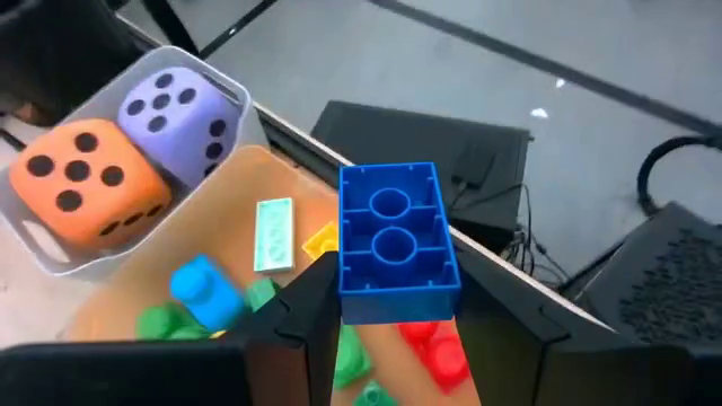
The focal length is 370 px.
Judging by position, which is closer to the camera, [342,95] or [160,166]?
[160,166]

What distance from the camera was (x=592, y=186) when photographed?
3.896ft

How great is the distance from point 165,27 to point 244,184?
0.382 meters

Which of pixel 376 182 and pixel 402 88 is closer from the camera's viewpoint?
pixel 376 182

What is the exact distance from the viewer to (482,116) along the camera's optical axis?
137.2cm

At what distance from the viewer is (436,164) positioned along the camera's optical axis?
0.740m

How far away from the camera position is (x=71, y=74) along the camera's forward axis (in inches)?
13.71

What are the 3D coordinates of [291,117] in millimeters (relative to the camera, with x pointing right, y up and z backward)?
(-293, 357, -1491)

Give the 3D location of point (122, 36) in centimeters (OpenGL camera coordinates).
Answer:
(-25.8, 18.1, -38.6)

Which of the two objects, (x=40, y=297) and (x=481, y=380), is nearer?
(x=481, y=380)

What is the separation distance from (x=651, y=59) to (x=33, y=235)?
1.855 meters

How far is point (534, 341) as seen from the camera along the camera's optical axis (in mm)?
61

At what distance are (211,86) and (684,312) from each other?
2.108 ft

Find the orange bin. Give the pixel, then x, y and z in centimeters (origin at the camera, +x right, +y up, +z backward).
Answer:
(243, 169), at (-9.8, 2.9, -29.7)

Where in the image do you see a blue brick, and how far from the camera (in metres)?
(395, 243), 0.101 metres

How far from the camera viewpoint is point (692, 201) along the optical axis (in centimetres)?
111.1

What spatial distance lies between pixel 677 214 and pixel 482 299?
65.1 cm

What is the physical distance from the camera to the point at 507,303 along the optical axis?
72 millimetres

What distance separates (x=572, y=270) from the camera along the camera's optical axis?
107.7 cm
